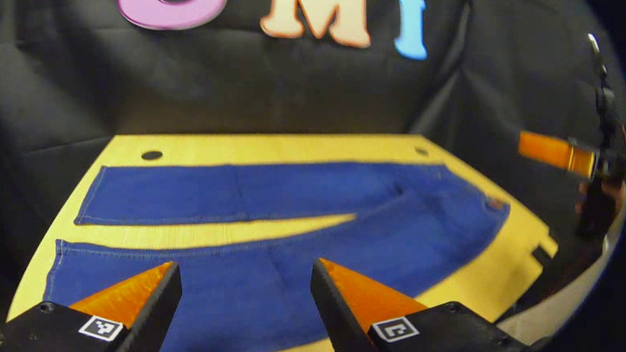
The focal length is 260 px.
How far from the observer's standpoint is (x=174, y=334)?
0.625 feet

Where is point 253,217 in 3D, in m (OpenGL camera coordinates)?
(-0.095, -0.077, -0.409)

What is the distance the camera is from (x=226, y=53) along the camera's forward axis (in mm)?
564

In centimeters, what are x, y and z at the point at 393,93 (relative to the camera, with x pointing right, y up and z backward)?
(28.5, 30.2, -80.6)

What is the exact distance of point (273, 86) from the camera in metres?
0.672

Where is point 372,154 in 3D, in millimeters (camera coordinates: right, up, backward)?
(174, 66, -741)

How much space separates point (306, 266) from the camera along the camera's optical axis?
32.7 centimetres

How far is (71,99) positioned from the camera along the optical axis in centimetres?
43.5

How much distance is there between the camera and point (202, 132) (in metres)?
0.681

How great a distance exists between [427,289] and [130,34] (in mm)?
827

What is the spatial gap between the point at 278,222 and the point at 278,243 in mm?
57

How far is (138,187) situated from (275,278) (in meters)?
0.329

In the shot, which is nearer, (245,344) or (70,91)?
(245,344)

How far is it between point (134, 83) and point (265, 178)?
0.444 meters

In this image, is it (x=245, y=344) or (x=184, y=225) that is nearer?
(x=245, y=344)

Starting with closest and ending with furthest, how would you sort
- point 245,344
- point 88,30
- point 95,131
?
point 245,344, point 88,30, point 95,131

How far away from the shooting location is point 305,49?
63.2 centimetres

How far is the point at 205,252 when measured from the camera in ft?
1.030

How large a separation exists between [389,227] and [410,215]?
5.2 cm

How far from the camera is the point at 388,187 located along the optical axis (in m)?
0.536

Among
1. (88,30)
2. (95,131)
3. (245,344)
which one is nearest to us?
(245,344)

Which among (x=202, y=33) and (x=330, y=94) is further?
(x=330, y=94)

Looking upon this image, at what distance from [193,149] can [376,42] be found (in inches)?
25.16
